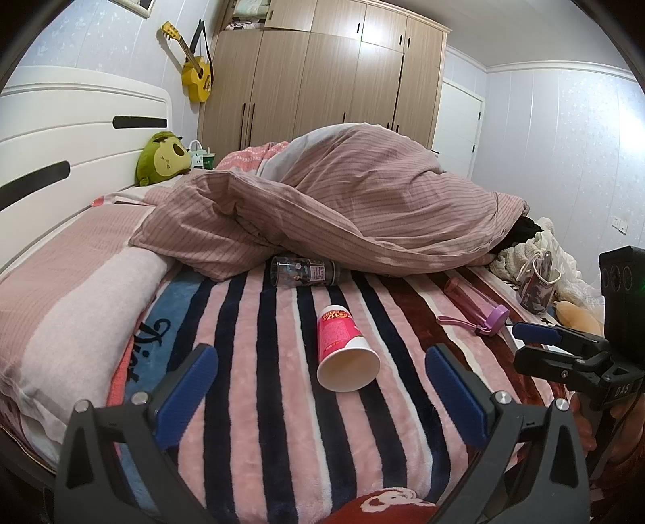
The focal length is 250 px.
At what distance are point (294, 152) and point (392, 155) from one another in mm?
268

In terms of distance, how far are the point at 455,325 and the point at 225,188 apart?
0.555 meters

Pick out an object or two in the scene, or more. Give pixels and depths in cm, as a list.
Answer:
- quilt (363, 210): 58.1 cm
- striped blanket (262, 362): 33.1 cm
- paper cup (343, 344): 29.4 cm
- dark bottle (304, 271): 51.5 cm

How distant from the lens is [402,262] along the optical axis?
513mm

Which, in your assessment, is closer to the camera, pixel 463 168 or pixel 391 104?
pixel 391 104

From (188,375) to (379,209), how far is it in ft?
1.844

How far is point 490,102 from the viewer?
2043 mm

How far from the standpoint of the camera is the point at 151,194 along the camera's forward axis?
64.0 cm

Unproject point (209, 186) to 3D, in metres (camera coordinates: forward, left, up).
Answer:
(0.445, 0.229, 0.176)

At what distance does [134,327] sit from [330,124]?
2108 mm

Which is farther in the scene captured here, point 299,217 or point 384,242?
point 384,242

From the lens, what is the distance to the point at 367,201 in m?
0.577

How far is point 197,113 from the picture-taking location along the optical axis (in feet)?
5.339

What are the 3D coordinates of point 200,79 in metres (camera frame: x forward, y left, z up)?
(1.279, 0.935, 1.482)

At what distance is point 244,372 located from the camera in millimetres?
309

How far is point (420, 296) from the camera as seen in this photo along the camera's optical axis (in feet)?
1.764

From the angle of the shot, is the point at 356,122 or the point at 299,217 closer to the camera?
the point at 299,217

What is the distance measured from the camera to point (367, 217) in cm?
57.7
